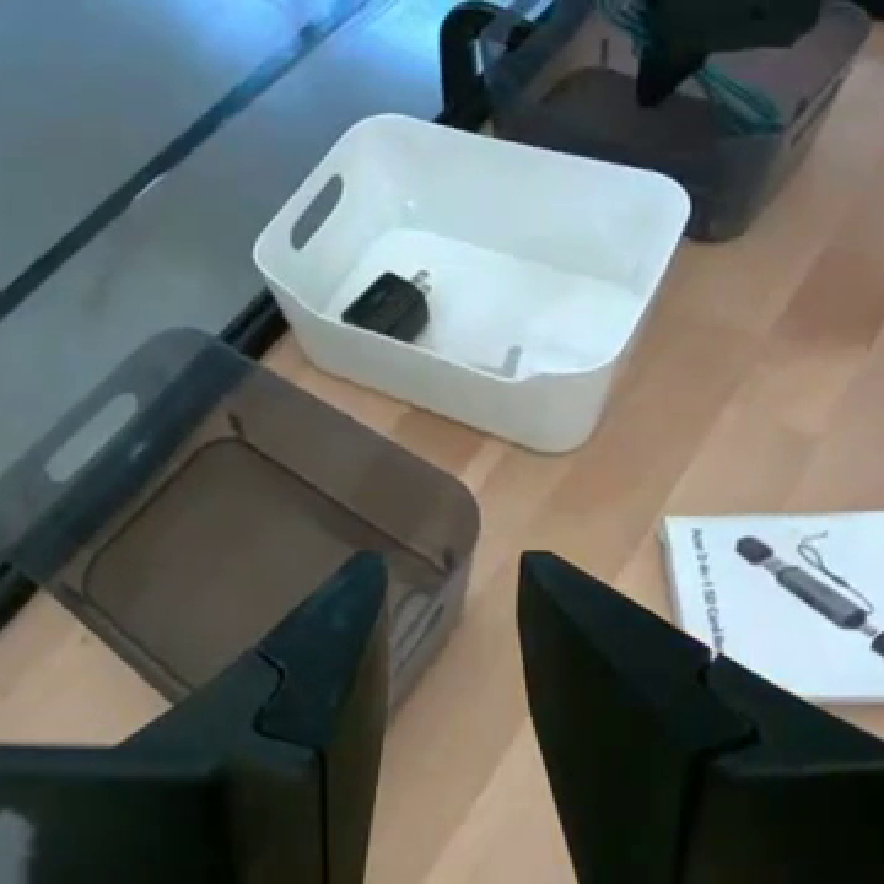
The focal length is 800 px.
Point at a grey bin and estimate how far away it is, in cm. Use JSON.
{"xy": [190, 531], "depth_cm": 41.2}
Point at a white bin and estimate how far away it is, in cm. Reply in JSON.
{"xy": [538, 232], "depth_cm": 45.9}
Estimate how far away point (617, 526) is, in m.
0.383
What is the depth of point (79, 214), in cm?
202.2
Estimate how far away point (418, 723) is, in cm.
34.6
